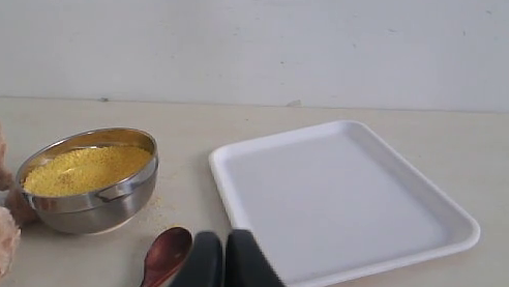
Question: How wide does the round steel bowl measure?
A. 10.3 in
B. 4.9 in
Answer: B

Question: Tell me the distance from the viewpoint to the spoon.
A. 18.2 in
B. 36.4 in
Answer: A

Question: Find the distance between the round steel bowl and the camera.
A. 11.3 in
B. 18.2 in
Answer: B

Question: Give an estimate of the distance between the round steel bowl at pixel 96,211 and the spoon at pixel 168,253.
A. 6.3 in
B. 2.9 in
Answer: B

Question: How far is the tray from me, looking through this camera?
A. 42.2 in
B. 19.4 in
Answer: B

